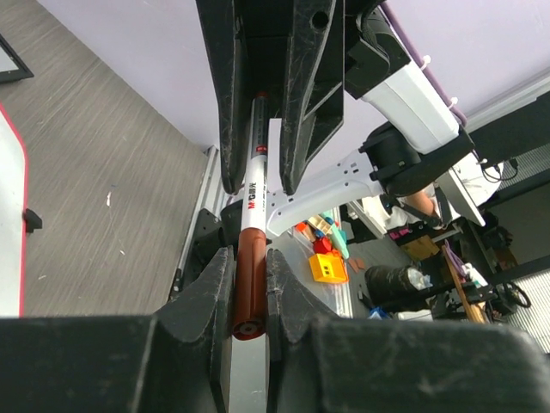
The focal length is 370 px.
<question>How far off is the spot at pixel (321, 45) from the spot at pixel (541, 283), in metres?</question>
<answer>about 4.458 metres</answer>
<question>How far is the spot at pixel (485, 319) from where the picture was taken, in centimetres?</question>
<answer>about 286.1 centimetres</answer>
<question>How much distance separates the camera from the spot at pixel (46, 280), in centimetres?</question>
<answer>about 42.8 centimetres</answer>
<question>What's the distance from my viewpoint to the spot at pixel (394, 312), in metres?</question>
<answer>about 3.571 metres</answer>
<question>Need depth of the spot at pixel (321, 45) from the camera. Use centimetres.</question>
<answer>about 17.0 centimetres</answer>
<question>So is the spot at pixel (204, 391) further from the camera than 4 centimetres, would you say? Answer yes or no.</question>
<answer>yes</answer>
